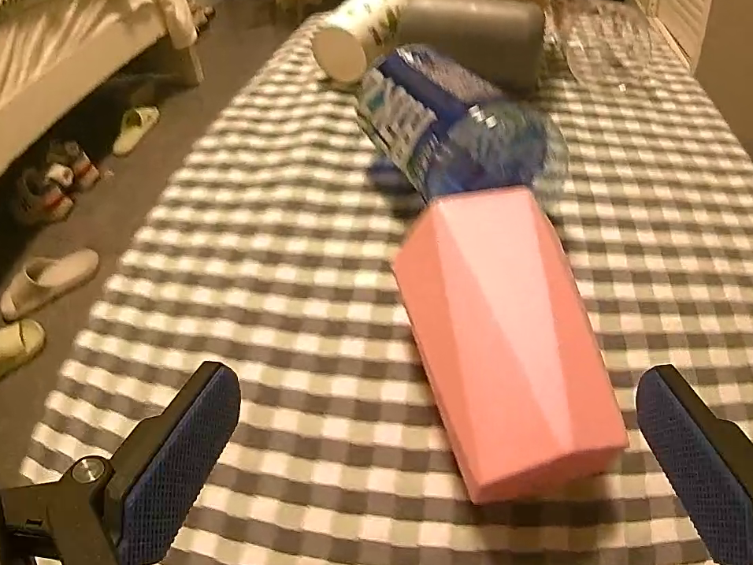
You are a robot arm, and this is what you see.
Please tell me the depth of the blue-labelled bottle as seen from the camera. Report lengths in inches. Round it. Write numbers in words.
Answer: eight inches
how long the blue-labelled bottle in real life
Report lengths in inches. Round it. Write numbers in words.
Answer: five inches
closer one? the pink cup / the grey cylinder
Answer: the pink cup
Distance between the blue-labelled bottle at (x=452, y=132) and the grey cylinder at (x=491, y=37) please
Report lengths in inches. Round it. Write numbers in words.
Answer: six inches
is the blue-labelled bottle over 4.1 inches wide
Return a boolean.
Answer: false
